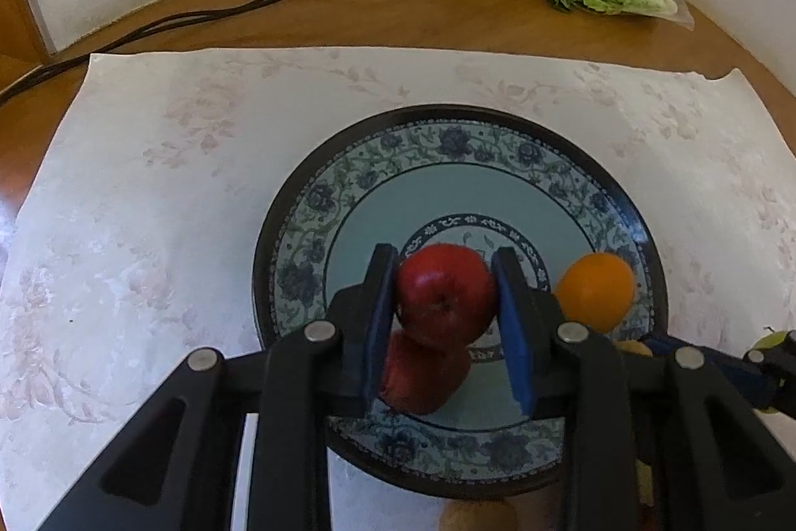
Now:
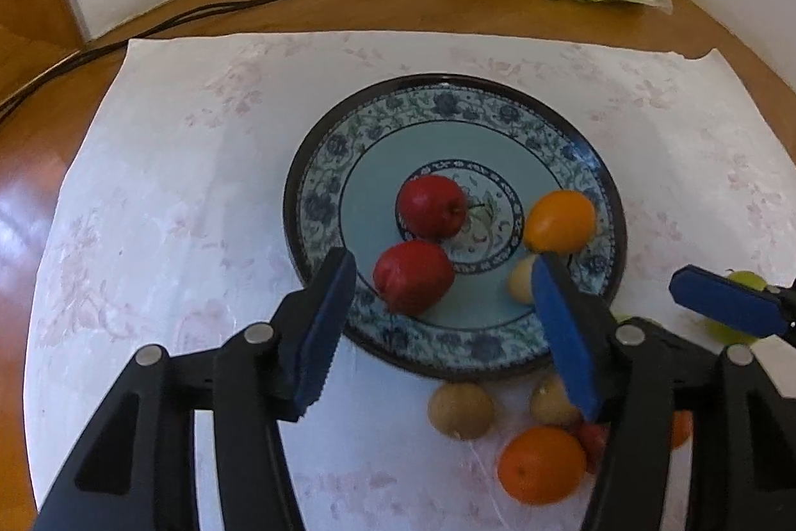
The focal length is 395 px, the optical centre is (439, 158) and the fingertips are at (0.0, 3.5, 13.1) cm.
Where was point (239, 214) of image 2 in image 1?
[205, 282]
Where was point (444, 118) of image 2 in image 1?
[452, 159]
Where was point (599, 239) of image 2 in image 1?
[636, 307]
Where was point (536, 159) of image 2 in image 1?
[562, 210]
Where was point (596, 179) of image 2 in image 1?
[632, 235]
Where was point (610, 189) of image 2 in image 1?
[649, 248]
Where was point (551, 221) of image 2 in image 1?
[587, 294]
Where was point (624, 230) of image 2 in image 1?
[664, 297]
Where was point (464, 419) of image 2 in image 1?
out of view
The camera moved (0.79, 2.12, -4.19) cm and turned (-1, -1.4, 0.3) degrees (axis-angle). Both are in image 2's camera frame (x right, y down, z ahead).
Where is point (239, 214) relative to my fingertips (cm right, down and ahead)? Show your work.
Match in image 1: (205, 282)
Lens distortion: too large to triangulate
Depth ≈ 18.4 cm
Right of the camera ≈ -10.3 cm
Down from the camera ≈ 2.9 cm
From the fingertips = (right, down, depth) - fingertips = (-10.3, 2.9, 18.4) - (0.0, 3.5, 13.1) = (-10.3, -0.6, 5.3) cm
Between the fingers? no
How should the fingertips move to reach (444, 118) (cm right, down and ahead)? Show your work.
Match in image 1: (452, 159)
Lens distortion: small
With the camera's turn undone = (452, 159) rotated by (1, 1.4, -0.3) degrees = (462, 152)
Shift in y = 152 - 118 = 34 px
Pixels from centre = 152 - 158 = -6 px
Depth = (focal length · move down - pixels from centre · move ahead) / shift = (395 · 2.12 - (-6) · (-4.19)) / 34 = (837.4 - 25.14) / 34 = 812.26 / 34 = 23.9 cm
Right of the camera = (x - centre x) · depth / focal length = (444 - 439) · 23.9 / 395 = 0.3 cm
Down from the camera = (y - centre y) · depth / focal length = (118 - 158) · 23.9 / 395 = -2.4 cm
From the fingertips = (right, down, depth) - fingertips = (0.3, -2.4, 23.9) - (0.0, 3.5, 13.1) = (0.3, -5.9, 10.8) cm
Between the fingers? no
